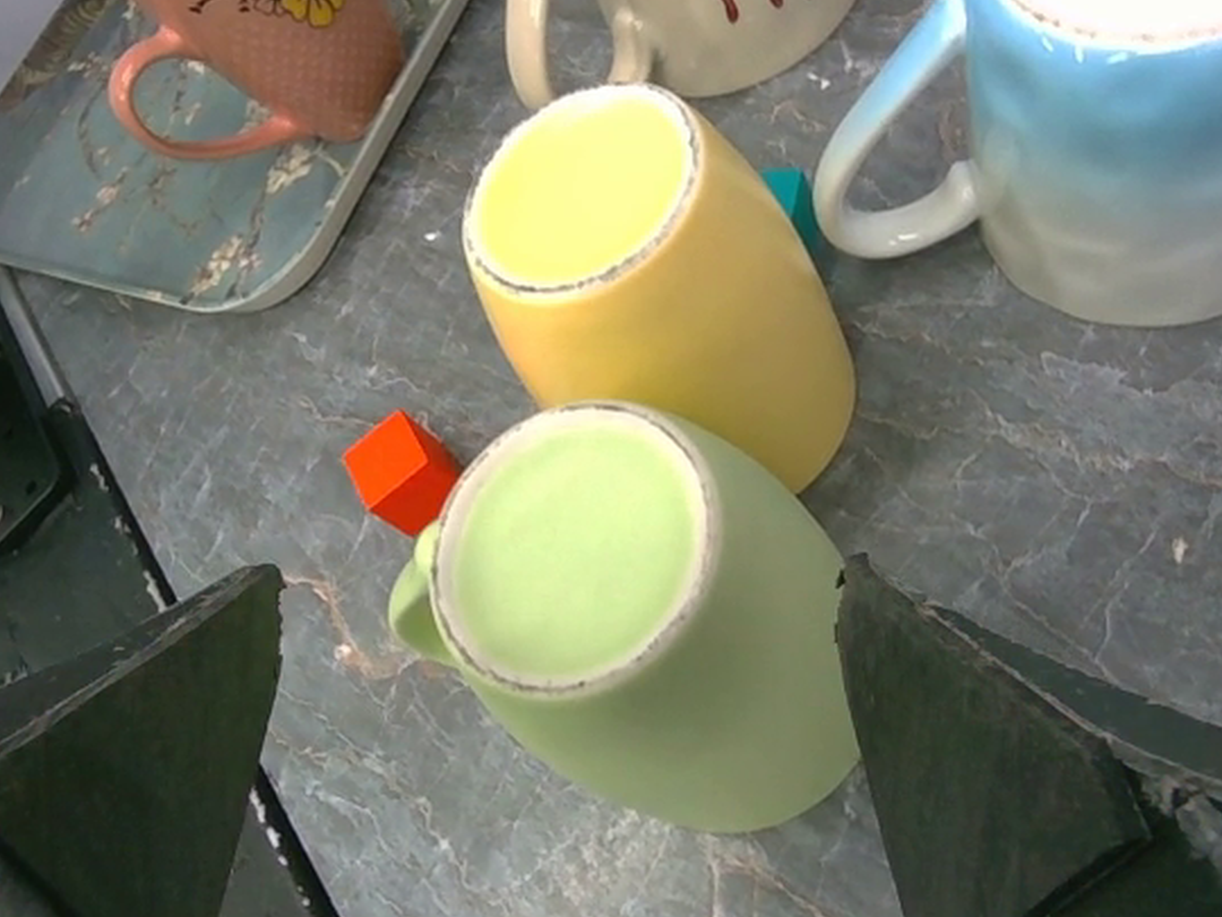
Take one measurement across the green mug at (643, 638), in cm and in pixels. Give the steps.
Physical span ≈ 7.0 cm
Opposite edges: (550, 763), (769, 472)
Span in the image = √((769 - 550)² + (763 - 472)²) = 364 px
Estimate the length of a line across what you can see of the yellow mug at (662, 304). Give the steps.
Physical span ≈ 7.1 cm
Opposite edges: (530, 393), (788, 221)
Span in the image = √((788 - 530)² + (393 - 221)²) = 310 px
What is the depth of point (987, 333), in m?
0.265
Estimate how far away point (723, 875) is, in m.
0.238
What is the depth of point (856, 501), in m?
0.262
